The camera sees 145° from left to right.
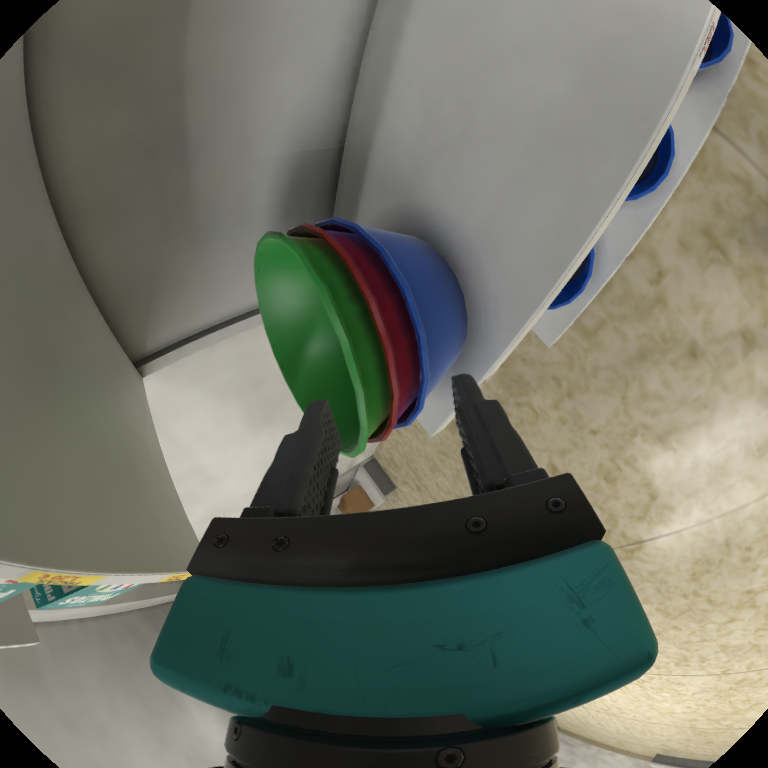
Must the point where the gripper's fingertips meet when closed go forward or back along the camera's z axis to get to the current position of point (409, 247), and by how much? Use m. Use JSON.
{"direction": "forward", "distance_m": 0.124}

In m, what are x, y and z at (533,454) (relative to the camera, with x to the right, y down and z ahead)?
(0.593, 0.280, 1.081)

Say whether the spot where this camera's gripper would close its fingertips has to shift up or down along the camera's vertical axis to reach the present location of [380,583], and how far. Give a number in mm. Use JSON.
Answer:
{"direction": "down", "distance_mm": 23}

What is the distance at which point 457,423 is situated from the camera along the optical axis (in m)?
0.145

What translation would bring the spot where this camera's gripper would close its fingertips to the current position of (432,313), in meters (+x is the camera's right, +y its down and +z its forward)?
(0.038, -0.076, 0.109)

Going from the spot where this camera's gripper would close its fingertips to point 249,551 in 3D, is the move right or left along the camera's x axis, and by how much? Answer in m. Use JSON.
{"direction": "left", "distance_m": 0.036}

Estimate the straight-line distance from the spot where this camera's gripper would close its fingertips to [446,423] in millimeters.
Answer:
323

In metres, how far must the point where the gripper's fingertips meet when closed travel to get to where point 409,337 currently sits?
0.115

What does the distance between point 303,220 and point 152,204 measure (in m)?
0.242

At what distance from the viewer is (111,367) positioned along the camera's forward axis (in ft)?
0.918

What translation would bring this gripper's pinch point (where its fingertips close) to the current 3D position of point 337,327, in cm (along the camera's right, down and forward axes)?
(-3.7, -5.3, 5.2)

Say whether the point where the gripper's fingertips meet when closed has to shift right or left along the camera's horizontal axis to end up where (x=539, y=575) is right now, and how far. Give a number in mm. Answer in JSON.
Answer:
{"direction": "right", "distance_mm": 22}

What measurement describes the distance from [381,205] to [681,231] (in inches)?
27.23

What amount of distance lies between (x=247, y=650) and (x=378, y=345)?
0.713 ft

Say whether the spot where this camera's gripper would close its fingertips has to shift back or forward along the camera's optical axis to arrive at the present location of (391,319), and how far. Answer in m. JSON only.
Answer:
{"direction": "forward", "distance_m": 0.083}

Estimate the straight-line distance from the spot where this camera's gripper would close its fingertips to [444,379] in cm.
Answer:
26.0

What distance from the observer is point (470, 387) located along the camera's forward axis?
12.8 cm

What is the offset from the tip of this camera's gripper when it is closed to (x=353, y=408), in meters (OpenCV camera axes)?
(-0.045, 0.018, 0.243)

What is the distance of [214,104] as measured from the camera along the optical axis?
0.199 metres

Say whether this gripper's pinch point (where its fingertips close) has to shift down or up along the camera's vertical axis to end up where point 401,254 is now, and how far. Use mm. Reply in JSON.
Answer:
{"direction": "up", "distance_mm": 131}
